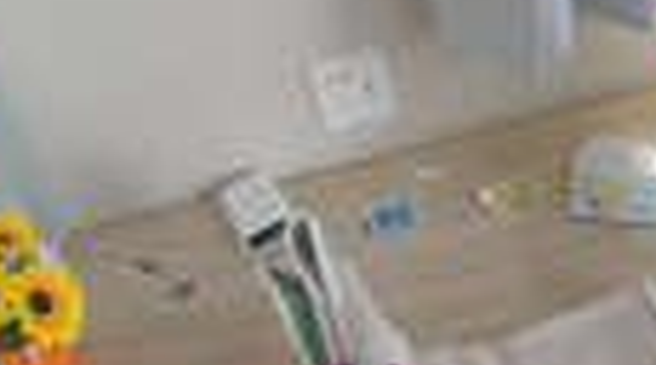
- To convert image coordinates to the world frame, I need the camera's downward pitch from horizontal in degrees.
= 34
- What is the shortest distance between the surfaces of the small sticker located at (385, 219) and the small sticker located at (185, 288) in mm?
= 183
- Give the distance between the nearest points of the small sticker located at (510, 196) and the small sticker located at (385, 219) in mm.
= 63
